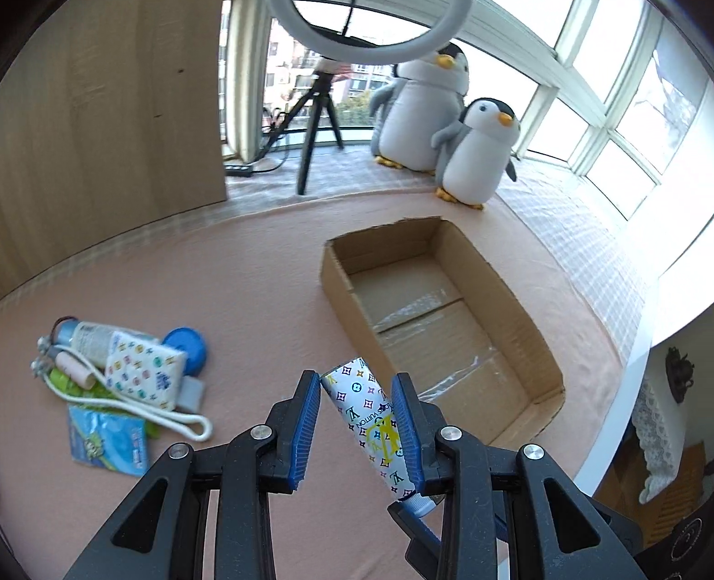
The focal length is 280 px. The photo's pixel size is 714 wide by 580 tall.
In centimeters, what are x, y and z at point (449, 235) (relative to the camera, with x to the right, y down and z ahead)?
(11.4, -6.8, 33.1)

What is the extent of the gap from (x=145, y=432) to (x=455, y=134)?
1.854ft

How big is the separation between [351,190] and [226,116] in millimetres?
263

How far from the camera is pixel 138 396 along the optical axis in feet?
0.561

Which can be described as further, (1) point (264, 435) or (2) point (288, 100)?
(2) point (288, 100)

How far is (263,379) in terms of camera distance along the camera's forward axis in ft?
0.776

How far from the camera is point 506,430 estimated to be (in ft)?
0.801

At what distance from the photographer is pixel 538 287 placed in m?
0.399

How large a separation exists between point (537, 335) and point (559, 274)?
27.8 centimetres

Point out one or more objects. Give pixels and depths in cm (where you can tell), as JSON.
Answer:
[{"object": "white cord", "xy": [171, 415]}, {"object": "open cardboard box", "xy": [335, 285], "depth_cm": 26.3}, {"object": "blue packet", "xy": [107, 439]}, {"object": "tube", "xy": [91, 341]}, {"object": "lighter", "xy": [370, 418], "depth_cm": 10.7}, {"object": "printed pack", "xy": [144, 372], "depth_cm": 17.6}]

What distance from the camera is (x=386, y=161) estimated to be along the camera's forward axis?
50.8 centimetres

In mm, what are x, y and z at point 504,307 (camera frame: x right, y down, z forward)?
(167, 19, 288)

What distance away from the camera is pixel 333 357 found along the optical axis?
0.264 meters

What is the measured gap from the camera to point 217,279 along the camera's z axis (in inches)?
11.31

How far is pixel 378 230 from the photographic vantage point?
0.956 ft

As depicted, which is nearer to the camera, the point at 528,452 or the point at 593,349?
the point at 528,452

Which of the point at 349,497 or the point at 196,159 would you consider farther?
the point at 196,159

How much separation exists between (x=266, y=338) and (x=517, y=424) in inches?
11.03
